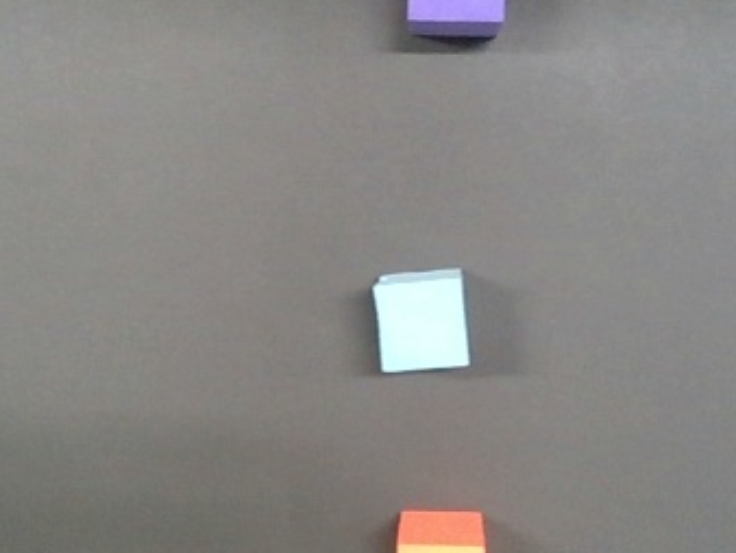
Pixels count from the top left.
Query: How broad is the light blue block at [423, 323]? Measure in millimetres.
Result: Close to 61 mm.
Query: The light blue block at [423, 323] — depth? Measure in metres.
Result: 0.607 m from the camera.
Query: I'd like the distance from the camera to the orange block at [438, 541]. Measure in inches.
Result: Roughly 23.8 in from the viewpoint.
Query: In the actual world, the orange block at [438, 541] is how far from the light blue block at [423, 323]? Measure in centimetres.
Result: 15.7 cm
